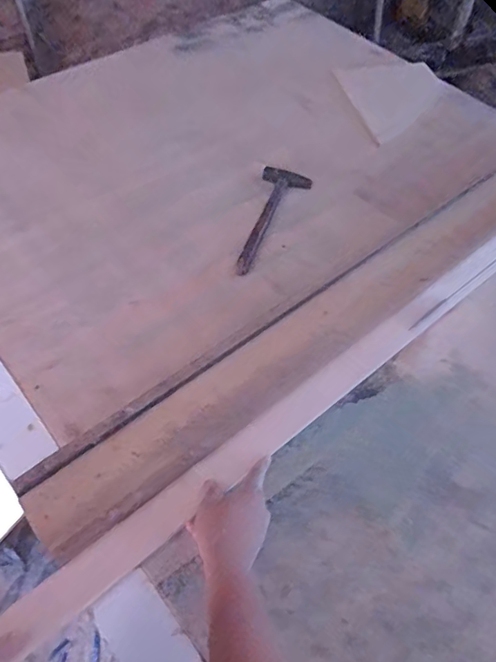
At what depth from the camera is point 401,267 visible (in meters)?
0.83

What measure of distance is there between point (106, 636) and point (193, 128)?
124.3 centimetres

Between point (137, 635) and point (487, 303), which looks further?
point (137, 635)

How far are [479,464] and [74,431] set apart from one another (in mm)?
564

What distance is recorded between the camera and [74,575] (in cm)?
55.8

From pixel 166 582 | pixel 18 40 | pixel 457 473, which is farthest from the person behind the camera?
pixel 18 40

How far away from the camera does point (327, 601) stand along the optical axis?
573 mm

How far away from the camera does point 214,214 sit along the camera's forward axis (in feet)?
3.08

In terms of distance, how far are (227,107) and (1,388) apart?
2.547 ft

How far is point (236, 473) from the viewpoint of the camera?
63.3 cm

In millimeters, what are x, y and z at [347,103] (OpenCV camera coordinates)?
(241, -551, 1167)

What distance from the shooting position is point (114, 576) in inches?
22.47

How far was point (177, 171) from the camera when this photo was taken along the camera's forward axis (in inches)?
39.88

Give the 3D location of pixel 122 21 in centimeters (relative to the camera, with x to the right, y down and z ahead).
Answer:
(-52.2, -128.8, 200.1)

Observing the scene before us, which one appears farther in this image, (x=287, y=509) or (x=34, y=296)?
(x=34, y=296)

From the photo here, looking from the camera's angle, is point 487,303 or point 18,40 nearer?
point 487,303

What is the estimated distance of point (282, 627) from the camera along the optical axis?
1.826 feet

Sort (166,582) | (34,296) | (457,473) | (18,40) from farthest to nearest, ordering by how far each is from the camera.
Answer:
(18,40)
(34,296)
(457,473)
(166,582)

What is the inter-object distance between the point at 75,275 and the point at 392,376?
0.56m

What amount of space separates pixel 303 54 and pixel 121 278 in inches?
34.74

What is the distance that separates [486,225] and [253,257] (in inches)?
17.41

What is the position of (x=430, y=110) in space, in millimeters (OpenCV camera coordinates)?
(430, -520, 1135)

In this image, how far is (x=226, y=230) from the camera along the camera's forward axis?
35.60 inches
